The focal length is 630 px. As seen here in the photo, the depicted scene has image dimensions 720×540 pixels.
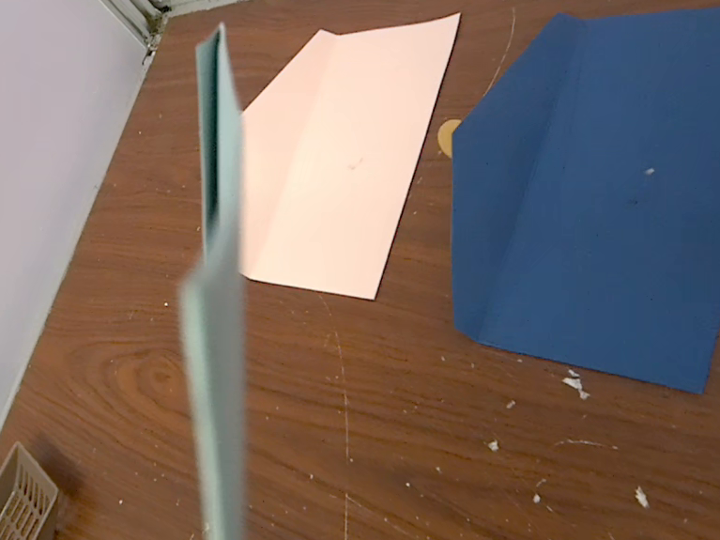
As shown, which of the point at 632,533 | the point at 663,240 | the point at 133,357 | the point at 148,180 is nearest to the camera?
the point at 632,533

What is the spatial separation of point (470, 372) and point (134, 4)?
593mm

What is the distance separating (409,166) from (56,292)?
42.3 centimetres

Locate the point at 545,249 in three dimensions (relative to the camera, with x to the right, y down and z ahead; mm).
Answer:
(110, -11, 441)

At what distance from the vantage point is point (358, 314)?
1.559ft

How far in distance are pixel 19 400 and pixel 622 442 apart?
0.532m

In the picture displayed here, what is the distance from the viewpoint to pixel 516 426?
40.7 cm

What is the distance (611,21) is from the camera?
0.498 metres

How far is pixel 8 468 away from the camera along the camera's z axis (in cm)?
52.6

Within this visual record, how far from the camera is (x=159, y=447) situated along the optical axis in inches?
19.38

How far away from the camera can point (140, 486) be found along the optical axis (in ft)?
1.582

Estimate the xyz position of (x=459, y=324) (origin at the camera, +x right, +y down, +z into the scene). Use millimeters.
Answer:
(59, 34, 435)

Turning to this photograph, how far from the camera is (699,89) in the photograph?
1.481 ft

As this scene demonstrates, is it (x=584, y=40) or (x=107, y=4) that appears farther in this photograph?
(x=107, y=4)

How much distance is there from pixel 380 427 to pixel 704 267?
0.651 feet

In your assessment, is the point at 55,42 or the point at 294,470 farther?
the point at 55,42

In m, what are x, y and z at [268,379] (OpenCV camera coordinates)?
(-0.072, 0.080, 0.481)

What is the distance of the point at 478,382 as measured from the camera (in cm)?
42.4

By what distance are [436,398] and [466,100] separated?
8.57 inches

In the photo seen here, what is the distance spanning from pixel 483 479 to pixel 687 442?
3.98 inches

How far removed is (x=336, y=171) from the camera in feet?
1.768

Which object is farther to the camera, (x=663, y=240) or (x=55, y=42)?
(x=55, y=42)

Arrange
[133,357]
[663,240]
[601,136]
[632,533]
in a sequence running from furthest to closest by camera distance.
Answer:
[133,357] → [601,136] → [663,240] → [632,533]
